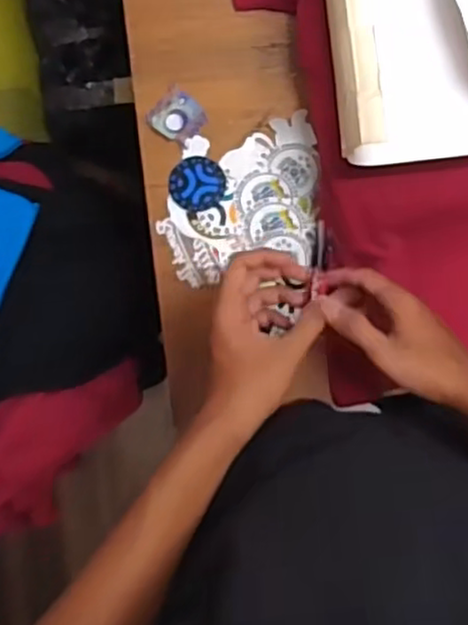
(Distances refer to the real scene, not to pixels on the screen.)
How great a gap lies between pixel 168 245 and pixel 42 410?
33.4cm

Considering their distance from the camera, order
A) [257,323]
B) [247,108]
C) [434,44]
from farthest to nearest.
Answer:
[247,108]
[257,323]
[434,44]

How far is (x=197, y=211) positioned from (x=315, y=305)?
210 millimetres

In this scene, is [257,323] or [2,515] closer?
[257,323]

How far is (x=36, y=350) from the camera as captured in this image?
91.1 centimetres

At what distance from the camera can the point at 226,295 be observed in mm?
550

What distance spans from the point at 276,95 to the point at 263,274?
0.212 meters

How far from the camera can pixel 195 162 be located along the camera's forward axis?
2.289 feet

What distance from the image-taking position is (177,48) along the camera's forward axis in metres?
0.692

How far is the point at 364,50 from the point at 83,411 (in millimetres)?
622

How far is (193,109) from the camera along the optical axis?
2.229 ft

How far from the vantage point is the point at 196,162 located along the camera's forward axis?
27.47 inches

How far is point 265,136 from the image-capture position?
69.2 cm

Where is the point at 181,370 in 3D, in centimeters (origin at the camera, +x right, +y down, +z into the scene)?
(-5.0, 5.3, 72.6)

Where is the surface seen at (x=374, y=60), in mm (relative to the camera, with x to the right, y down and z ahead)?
(113, -205, 525)

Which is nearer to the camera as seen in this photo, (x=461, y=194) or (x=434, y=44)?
(x=434, y=44)

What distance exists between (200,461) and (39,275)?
45.2 cm

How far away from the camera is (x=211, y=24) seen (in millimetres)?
685

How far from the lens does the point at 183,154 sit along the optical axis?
0.696 metres

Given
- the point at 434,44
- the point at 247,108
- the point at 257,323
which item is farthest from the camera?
the point at 247,108

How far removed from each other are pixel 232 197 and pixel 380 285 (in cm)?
20.3

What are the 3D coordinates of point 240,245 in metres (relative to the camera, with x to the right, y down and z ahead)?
(0.008, -0.071, 0.706)
